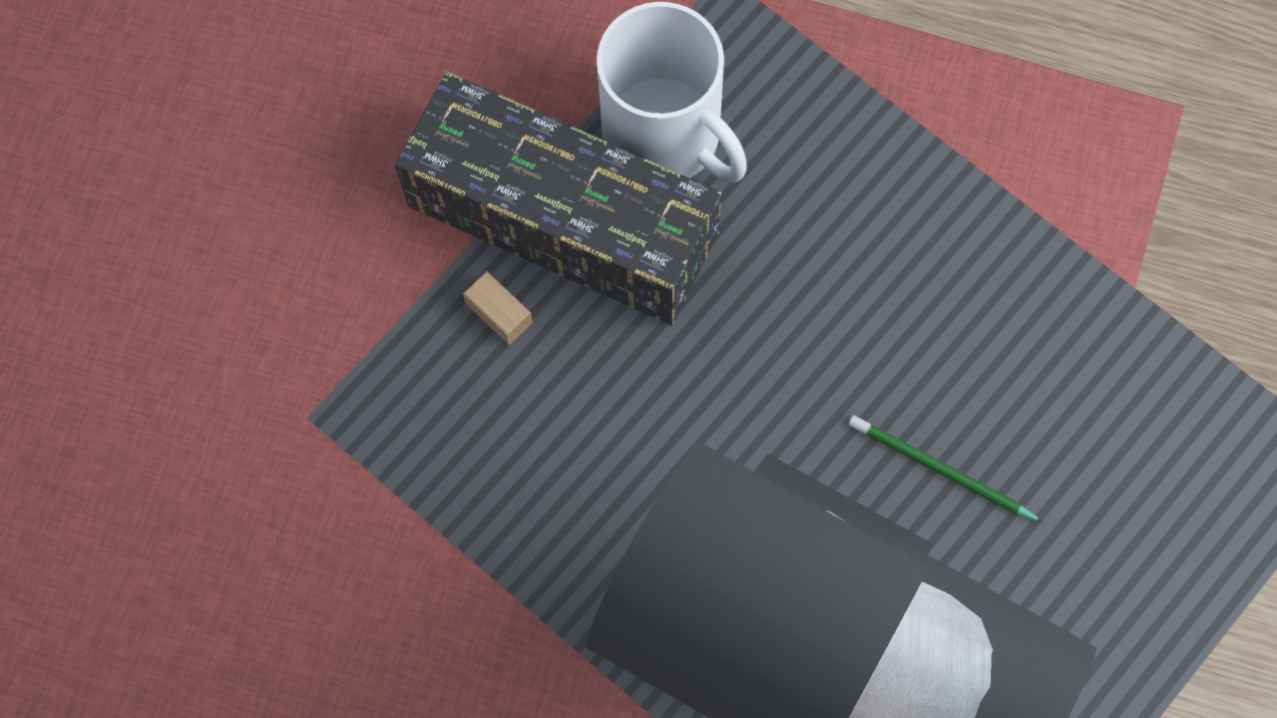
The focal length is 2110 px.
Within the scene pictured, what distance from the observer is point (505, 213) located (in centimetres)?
131.4

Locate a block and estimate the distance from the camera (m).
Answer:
(498,307), 1.350 m

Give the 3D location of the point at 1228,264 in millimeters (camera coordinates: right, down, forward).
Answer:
(662, -106, 2368)

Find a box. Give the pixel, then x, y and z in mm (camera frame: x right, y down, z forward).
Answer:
(559, 197), at (-49, -100, 1317)

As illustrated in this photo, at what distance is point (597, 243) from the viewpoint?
4.289ft

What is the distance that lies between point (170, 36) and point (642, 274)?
1.266ft

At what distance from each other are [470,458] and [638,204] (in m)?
0.195

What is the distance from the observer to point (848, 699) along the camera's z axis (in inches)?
31.00

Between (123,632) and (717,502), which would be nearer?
(717,502)

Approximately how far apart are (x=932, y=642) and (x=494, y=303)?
53.3 cm

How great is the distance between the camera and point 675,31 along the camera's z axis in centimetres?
134.4

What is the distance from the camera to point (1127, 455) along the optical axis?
1.341 metres

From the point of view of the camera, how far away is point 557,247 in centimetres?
132.8

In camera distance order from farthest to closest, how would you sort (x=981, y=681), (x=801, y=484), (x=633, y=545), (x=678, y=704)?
(x=678, y=704) > (x=801, y=484) > (x=981, y=681) > (x=633, y=545)

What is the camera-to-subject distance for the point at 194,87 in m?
1.424

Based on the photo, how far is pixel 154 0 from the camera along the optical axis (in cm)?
144.3

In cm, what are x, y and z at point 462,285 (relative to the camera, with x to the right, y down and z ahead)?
(-11.5, -4.8, 137.9)

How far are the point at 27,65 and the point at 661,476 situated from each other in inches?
20.33

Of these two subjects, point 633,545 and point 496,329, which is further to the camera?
point 496,329
